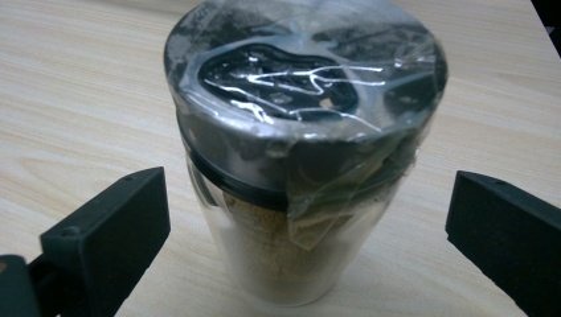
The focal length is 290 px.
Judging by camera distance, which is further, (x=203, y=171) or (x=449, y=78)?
(x=449, y=78)

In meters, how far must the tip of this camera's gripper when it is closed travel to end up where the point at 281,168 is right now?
0.06

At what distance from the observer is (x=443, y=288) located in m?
0.17

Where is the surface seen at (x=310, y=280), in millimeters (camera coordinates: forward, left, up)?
(118, -12, -51)

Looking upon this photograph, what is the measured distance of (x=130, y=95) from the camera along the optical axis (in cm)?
26.1

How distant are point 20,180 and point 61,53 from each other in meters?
0.16

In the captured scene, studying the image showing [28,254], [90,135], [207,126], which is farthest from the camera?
[90,135]

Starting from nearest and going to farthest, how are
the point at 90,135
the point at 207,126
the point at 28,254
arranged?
the point at 207,126 → the point at 28,254 → the point at 90,135

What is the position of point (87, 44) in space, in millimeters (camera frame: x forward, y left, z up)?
(309, 208, 124)

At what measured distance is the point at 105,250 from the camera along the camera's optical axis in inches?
2.45

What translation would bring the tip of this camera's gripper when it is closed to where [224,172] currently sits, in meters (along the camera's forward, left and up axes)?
(-0.046, 0.022, 0.003)

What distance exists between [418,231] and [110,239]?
182 mm

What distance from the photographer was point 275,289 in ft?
0.42

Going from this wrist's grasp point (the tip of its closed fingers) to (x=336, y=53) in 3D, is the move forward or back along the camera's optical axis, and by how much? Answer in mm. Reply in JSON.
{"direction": "back", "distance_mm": 44}

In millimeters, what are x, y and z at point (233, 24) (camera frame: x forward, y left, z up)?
(75, 12, 35)

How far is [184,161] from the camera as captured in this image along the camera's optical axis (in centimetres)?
21.9

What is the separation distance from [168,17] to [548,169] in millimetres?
404

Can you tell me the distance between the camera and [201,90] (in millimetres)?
60

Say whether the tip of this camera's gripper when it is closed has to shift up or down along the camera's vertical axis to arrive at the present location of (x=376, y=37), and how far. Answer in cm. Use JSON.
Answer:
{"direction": "up", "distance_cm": 3.7}

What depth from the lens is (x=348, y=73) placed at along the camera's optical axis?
6.3cm

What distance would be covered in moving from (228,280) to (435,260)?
0.13m

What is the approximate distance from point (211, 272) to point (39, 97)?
0.763ft

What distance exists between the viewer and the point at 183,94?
0.06 metres

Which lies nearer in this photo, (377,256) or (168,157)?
(377,256)

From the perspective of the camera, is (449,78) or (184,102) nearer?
(184,102)

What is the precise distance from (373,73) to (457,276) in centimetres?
16.5

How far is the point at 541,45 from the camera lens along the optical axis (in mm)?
327
